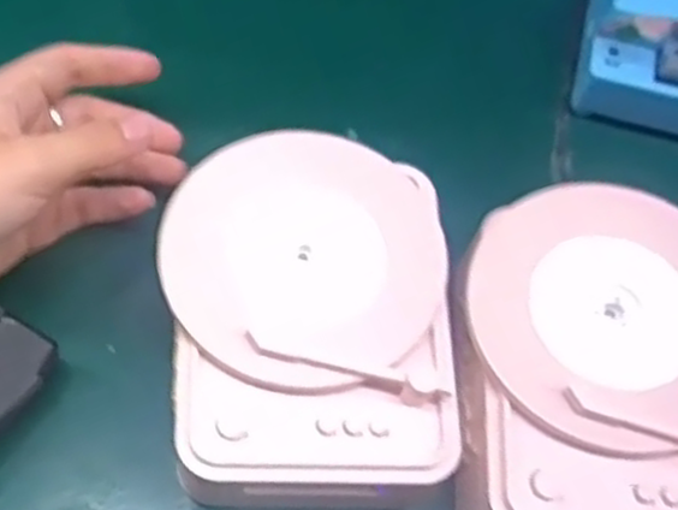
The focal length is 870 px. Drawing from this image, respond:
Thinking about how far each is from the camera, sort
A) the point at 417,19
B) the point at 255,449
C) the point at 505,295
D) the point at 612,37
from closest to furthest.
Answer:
the point at 255,449, the point at 505,295, the point at 612,37, the point at 417,19

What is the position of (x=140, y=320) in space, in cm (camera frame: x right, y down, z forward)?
(-8.1, 2.7, 34.4)

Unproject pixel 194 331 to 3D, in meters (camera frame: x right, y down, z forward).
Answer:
(-0.050, 0.027, 0.296)

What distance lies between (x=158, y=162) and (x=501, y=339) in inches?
6.11

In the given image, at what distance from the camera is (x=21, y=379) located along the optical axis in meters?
0.303

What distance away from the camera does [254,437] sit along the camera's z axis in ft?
0.942

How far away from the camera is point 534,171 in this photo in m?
0.410

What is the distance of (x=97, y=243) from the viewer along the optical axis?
0.356 meters

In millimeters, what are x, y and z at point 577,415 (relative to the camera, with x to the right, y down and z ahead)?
(79, 54, 300)

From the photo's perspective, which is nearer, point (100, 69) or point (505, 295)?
point (505, 295)

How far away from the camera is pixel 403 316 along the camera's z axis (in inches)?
12.42

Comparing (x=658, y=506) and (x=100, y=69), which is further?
(x=100, y=69)

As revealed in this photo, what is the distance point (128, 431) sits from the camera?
12.76 inches

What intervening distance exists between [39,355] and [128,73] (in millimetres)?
125

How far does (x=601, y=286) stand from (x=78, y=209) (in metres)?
0.206

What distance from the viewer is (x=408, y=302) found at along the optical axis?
12.55 inches

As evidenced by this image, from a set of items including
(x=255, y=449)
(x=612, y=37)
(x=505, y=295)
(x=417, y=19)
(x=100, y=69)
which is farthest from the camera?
(x=417, y=19)

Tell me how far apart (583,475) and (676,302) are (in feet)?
0.248

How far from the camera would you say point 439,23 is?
0.448m

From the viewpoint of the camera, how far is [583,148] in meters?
0.414

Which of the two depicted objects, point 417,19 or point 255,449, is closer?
point 255,449

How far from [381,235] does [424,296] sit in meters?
0.028

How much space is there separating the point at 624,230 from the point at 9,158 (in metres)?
0.224
